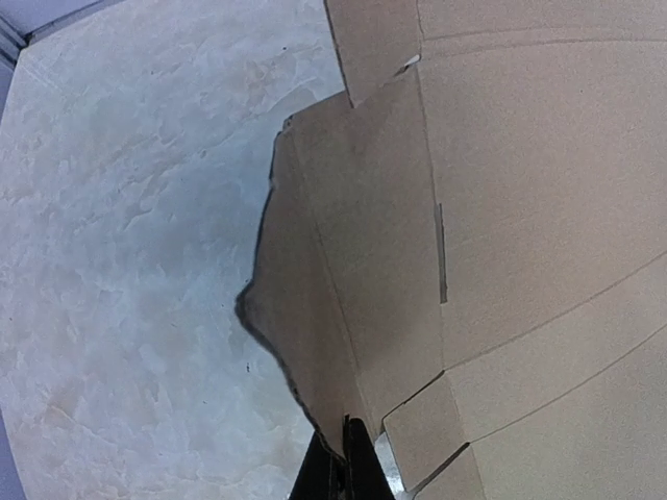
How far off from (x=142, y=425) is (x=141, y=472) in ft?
0.14

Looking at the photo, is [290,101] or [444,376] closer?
[444,376]

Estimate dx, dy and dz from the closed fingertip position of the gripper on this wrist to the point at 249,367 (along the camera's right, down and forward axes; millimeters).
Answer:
(-58, 27, 138)

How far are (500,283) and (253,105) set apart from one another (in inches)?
8.31

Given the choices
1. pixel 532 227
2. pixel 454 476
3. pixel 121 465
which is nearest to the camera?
pixel 532 227

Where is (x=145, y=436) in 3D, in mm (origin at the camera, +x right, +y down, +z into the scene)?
(-141, 138, 225)

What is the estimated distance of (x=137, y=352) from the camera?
234 millimetres

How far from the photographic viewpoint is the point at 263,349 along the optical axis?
9.21 inches

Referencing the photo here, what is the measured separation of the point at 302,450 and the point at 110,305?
0.571 ft

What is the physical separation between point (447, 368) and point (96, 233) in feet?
0.90

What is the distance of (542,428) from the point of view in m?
0.20

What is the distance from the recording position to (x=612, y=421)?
0.19 meters

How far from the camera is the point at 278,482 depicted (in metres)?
0.22

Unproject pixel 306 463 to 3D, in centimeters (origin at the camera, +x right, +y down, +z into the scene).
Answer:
(-0.6, 4.6, 7.1)

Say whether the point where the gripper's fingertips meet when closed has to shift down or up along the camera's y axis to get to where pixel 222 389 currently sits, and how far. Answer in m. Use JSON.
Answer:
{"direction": "down", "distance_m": 0.043}

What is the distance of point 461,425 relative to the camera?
0.21 meters

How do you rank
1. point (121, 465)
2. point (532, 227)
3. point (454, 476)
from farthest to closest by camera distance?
point (121, 465), point (454, 476), point (532, 227)

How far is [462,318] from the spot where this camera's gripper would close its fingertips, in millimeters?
124

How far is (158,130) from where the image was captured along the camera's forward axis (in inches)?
10.18

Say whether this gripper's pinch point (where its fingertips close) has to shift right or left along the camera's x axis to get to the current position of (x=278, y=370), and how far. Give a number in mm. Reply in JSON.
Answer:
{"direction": "left", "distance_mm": 38}

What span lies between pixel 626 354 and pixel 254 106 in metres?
0.34

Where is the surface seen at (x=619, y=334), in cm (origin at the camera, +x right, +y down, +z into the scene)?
(21.9, 6.5, 21.9)

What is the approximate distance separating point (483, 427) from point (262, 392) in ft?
0.49

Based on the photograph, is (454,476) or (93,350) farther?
(93,350)

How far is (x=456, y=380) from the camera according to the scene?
21.6 cm

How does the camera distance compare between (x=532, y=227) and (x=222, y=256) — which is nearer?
(x=532, y=227)

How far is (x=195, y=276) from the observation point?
0.791 ft
